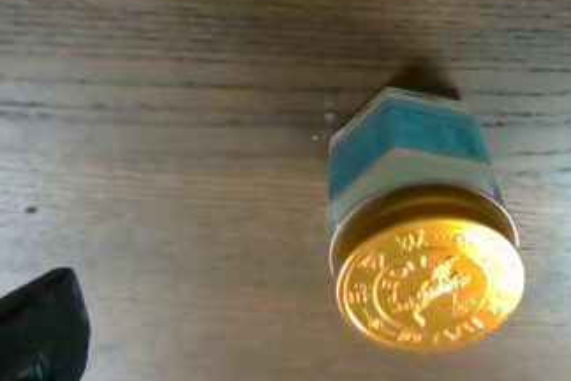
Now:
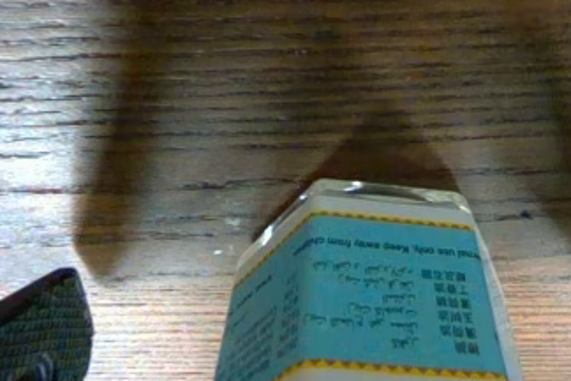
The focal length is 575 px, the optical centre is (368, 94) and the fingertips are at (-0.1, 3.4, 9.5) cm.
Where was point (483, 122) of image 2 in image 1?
[481, 59]
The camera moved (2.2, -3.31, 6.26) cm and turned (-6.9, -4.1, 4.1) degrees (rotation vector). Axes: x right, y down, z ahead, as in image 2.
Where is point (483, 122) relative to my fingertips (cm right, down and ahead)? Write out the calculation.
Match in image 1: (481, 59)
Lens distortion: small
With the camera's turn undone = (481, 59) rotated by (6.9, 4.1, -4.1) degrees = (521, -22)
Disparity in y = -22 - 122 = -144 px
Pixels from centre = -22 - 94 = -116 px
Depth = (focal length * move down - pixels from centre * move ahead) / disparity = (575 * (-3.31) - (-116) * 6.26) / (-144) = (-1903.25 - (-726.16)) / (-144) = -1177.09 / (-144) = 8.2 cm
Right of the camera = (x - centre x) * depth / focal length = (483 - 368) * 8.2 / 575 = 1.6 cm
Down from the camera = (y - centre y) * depth / focal length = (122 - 94) * 8.2 / 575 = 0.4 cm
From the fingertips = (right, down, depth) - fingertips = (1.6, 0.4, 8.2) - (-0.1, 3.4, 9.5) = (1.7, -3.0, -1.3) cm
Between the fingers? no
